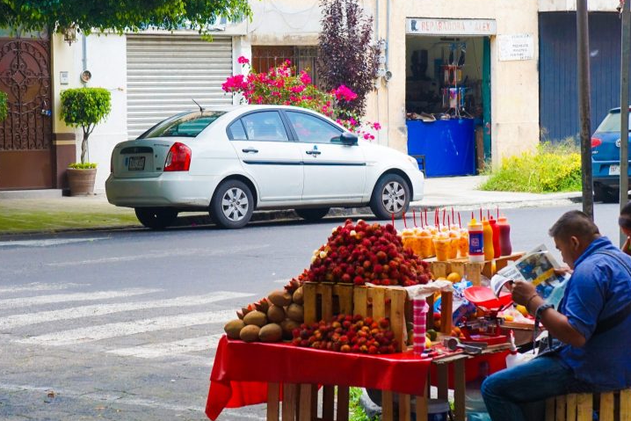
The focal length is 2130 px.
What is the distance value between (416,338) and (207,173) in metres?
18.2

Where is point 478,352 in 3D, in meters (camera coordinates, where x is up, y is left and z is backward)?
(-0.67, -0.77, -10.02)

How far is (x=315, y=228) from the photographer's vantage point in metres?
28.5

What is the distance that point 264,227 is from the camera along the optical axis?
29.1 m

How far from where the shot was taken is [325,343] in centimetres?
999

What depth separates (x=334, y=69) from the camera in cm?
3794

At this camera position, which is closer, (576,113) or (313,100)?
(313,100)

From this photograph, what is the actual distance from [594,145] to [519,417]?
25.6 m

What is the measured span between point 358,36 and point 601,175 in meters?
6.41

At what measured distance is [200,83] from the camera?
40429 mm

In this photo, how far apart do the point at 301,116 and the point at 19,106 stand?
28.5 ft

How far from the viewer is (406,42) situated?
150ft

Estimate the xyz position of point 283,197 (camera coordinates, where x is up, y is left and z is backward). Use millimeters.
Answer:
(179, 436, -28956)

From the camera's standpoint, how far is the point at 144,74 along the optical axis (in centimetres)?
3921

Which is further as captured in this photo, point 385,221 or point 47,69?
point 47,69

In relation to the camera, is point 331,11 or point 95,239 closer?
point 95,239

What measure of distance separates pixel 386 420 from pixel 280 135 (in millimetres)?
19365

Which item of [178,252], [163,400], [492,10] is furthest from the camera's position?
[492,10]

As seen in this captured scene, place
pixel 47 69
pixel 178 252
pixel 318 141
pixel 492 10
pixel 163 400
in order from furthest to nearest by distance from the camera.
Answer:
pixel 492 10 → pixel 47 69 → pixel 318 141 → pixel 178 252 → pixel 163 400

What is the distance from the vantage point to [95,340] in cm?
1551

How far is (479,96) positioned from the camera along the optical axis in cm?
4649

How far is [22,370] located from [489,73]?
3282 cm

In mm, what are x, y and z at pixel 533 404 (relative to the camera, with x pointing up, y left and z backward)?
(-878, -983, -9634)
